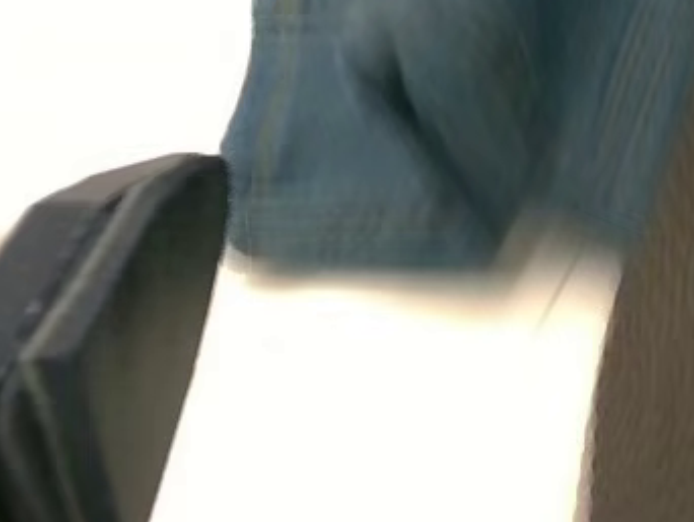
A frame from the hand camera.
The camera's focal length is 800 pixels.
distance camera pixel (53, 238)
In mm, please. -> That's 74 millimetres.
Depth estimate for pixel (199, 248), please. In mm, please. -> Roughly 92 millimetres.
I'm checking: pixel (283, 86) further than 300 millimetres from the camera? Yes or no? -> No.
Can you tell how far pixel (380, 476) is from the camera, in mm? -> About 187 millimetres.
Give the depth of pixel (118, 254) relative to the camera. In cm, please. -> Its depth is about 7.2 centimetres.
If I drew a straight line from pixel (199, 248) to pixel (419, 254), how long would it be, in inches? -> Close to 3.4 inches.
